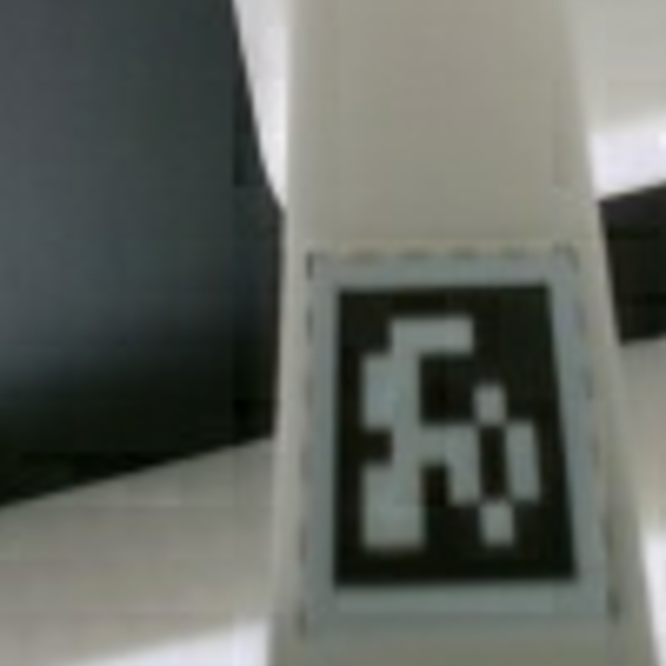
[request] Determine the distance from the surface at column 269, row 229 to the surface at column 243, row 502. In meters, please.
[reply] 0.034 m
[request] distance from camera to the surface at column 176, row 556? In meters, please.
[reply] 0.212 m
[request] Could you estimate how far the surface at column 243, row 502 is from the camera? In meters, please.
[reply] 0.215 m
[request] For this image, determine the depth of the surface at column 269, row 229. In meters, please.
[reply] 0.200 m
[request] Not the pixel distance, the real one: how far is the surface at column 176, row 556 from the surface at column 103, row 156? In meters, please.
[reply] 0.047 m
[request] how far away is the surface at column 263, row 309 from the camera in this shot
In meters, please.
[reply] 0.207 m
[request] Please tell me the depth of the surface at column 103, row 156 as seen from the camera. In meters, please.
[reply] 0.198 m
